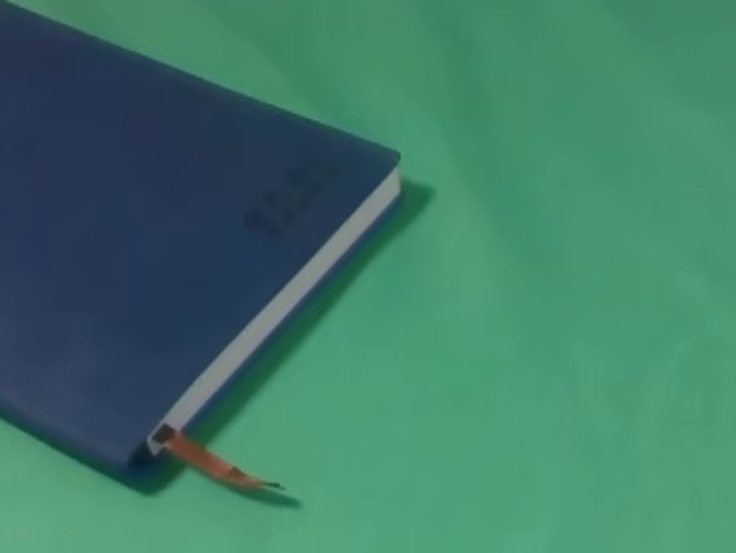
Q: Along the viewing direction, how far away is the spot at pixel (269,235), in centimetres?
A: Approx. 50.4 cm.
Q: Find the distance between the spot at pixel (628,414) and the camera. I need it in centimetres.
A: Approx. 45.5 cm.
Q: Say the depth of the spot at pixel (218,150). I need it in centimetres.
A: Approx. 53.9 cm.
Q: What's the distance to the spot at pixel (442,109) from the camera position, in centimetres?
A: Approx. 57.1 cm.
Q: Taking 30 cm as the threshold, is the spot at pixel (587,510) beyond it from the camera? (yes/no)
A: Yes.
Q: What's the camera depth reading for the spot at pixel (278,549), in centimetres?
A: Approx. 43.3 cm.
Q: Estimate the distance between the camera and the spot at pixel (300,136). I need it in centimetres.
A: Approx. 53.8 cm.
